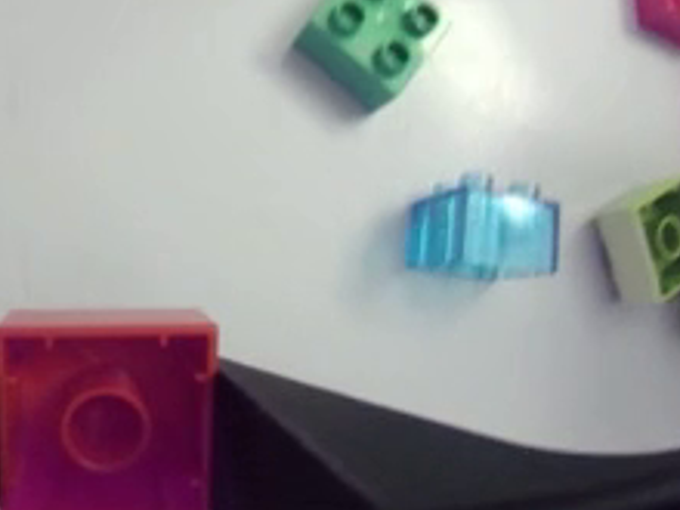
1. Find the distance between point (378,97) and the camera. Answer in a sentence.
The image puts point (378,97) at a depth of 7.6 in.
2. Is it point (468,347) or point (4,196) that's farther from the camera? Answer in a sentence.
In this photo, of point (468,347) and point (4,196), the more distant one is point (468,347).
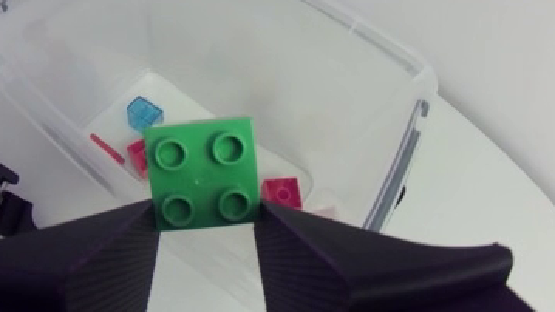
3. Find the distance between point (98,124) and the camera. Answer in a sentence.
The image puts point (98,124) at a depth of 13.3 in.
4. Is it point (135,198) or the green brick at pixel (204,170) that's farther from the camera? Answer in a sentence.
In this photo, of point (135,198) and the green brick at pixel (204,170), the more distant one is point (135,198).
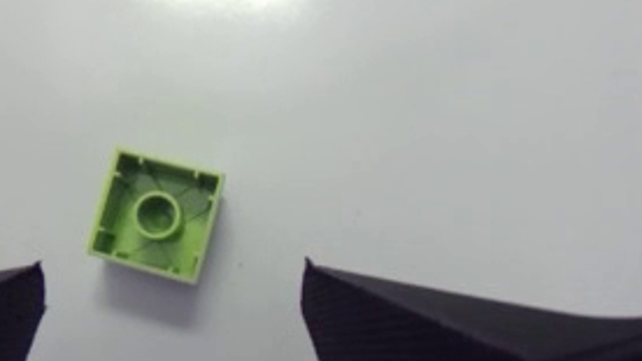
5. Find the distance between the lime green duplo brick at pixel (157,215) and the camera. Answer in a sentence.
The image puts the lime green duplo brick at pixel (157,215) at a depth of 5.8 in.
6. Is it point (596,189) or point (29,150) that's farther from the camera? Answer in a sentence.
In this photo, of point (596,189) and point (29,150), the more distant one is point (596,189).
